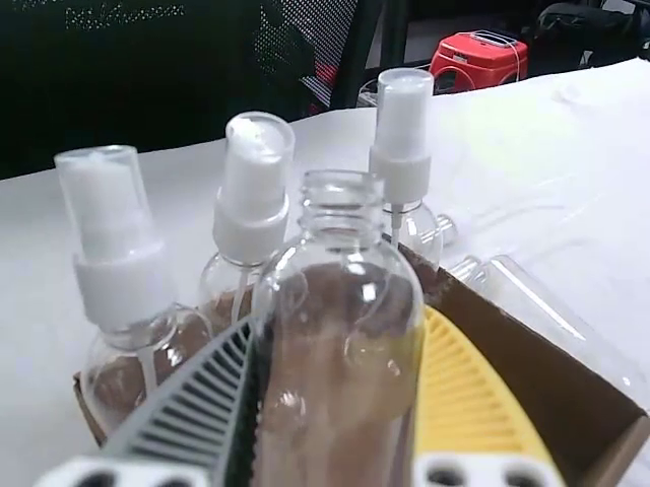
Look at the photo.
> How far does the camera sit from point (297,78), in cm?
About 50.7 cm.
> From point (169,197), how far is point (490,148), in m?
About 0.316 m.
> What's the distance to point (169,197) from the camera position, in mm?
About 398 mm.
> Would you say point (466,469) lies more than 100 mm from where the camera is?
No.
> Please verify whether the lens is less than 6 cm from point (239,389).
No.
